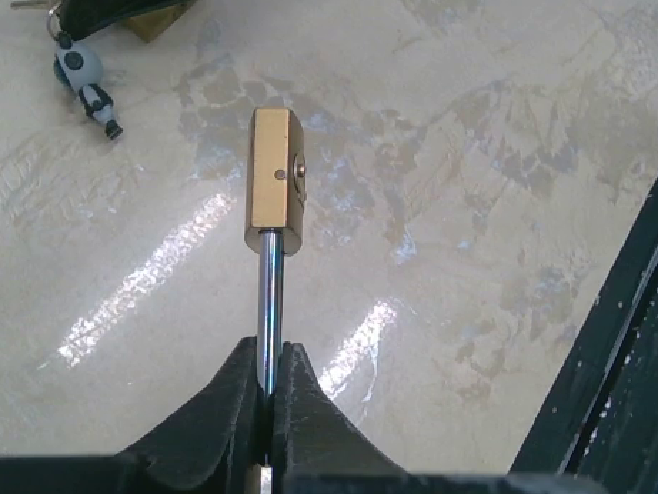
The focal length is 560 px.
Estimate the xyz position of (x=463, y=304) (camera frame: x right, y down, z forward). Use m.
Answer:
(0.089, 0.039, 0.375)

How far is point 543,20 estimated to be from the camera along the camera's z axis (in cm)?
49.5

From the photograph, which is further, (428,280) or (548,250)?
(548,250)

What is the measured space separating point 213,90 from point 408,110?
0.142m

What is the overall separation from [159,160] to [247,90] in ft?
0.255

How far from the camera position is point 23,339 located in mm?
267

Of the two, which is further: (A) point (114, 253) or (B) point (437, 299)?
(B) point (437, 299)

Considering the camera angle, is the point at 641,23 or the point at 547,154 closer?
the point at 547,154

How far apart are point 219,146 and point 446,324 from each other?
0.603 ft

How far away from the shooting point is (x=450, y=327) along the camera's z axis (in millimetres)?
366

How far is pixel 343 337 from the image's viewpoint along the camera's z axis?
334 millimetres

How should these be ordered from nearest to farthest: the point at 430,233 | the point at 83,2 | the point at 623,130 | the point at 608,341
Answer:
the point at 83,2 → the point at 430,233 → the point at 608,341 → the point at 623,130

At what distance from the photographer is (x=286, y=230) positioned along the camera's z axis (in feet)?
0.376

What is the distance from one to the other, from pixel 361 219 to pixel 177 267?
0.123 meters

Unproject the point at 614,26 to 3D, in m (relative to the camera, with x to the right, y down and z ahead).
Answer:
(0.267, -0.206, 0.534)

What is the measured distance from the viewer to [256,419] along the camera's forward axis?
90 millimetres

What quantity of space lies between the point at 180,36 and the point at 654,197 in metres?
0.406

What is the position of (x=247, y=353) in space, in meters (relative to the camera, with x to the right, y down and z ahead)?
(-0.019, 0.024, 0.126)

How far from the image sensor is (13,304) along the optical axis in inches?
10.63

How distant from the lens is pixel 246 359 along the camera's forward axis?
123 mm

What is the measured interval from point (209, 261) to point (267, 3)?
0.191m

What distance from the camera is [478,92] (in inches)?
17.28

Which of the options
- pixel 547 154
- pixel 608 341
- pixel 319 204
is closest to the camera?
pixel 319 204
